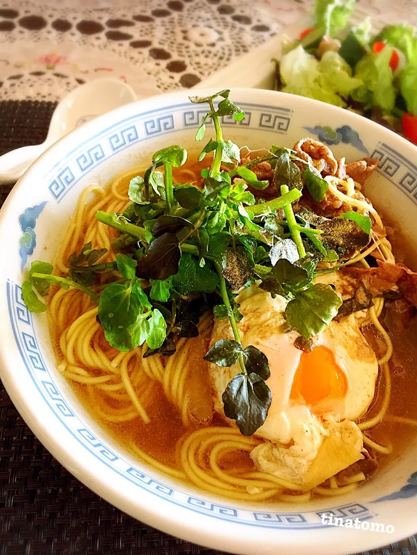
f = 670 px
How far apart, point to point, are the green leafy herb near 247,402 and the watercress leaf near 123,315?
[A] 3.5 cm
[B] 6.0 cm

B

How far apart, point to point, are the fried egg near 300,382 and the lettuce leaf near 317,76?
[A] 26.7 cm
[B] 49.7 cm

A

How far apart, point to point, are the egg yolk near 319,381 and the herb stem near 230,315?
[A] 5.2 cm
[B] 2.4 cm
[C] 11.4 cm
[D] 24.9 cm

A

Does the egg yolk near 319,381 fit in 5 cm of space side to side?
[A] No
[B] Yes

B

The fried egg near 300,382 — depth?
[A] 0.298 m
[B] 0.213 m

A

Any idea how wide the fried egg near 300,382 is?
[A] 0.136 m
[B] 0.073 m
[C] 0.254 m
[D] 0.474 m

B

